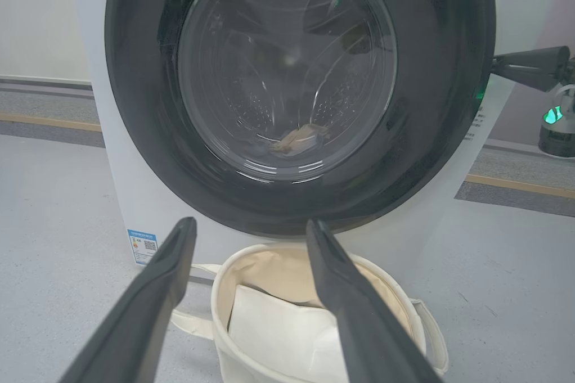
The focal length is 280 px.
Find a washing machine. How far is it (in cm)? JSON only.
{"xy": [363, 120], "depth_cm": 38.0}
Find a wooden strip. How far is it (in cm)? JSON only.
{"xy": [502, 183], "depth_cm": 102.6}
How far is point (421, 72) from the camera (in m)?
0.31
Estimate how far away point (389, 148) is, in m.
0.37
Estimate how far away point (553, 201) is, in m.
1.00
